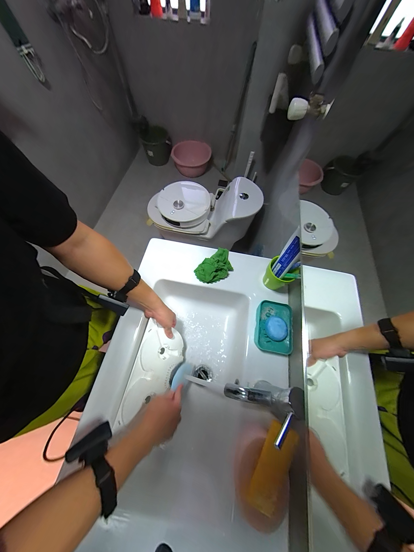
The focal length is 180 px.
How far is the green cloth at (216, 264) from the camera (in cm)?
59.7
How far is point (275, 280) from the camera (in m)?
0.52
